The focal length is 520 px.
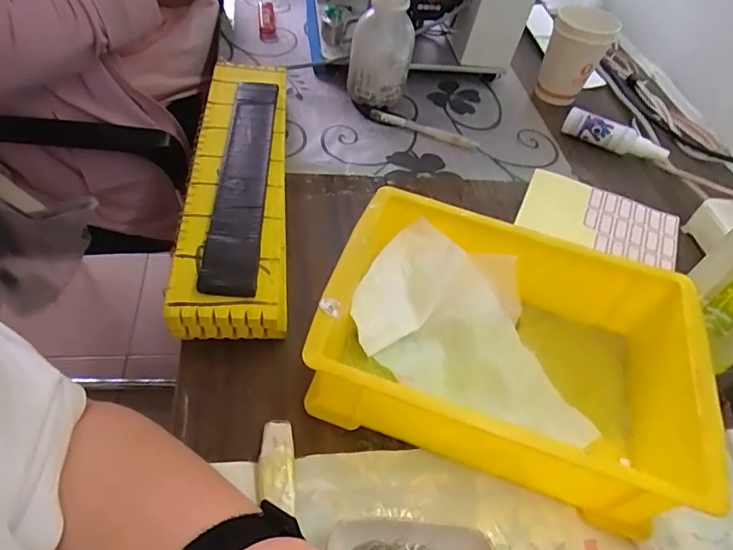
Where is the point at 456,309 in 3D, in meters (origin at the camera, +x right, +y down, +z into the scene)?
(0.069, 0.027, 0.408)

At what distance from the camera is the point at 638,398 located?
0.380m

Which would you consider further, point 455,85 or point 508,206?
point 455,85

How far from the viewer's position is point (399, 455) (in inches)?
13.94

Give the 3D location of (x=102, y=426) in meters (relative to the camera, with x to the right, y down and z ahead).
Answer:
(-0.146, 0.084, 0.275)

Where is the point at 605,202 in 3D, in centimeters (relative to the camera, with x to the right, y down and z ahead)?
(24.9, -7.6, 56.5)

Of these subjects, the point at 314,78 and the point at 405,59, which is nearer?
the point at 405,59

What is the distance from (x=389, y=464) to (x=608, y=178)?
42.9cm

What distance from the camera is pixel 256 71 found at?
1.881 ft

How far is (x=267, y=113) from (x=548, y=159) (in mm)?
322

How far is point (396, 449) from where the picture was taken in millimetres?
358

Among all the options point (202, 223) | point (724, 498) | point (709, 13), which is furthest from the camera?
point (709, 13)

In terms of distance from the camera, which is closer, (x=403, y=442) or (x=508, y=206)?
(x=403, y=442)

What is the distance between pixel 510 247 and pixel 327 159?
23.7 centimetres

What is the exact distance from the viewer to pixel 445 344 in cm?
39.9

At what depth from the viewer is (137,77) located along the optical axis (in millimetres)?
655

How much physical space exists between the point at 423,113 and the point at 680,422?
44.2cm

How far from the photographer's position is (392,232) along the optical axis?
408 mm

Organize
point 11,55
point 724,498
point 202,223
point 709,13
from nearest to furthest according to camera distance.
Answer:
point 724,498 → point 202,223 → point 11,55 → point 709,13

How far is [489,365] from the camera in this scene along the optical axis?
394 millimetres

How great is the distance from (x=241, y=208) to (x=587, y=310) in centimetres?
29.4

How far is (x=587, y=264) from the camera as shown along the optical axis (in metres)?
0.410

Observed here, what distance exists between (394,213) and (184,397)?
0.680ft
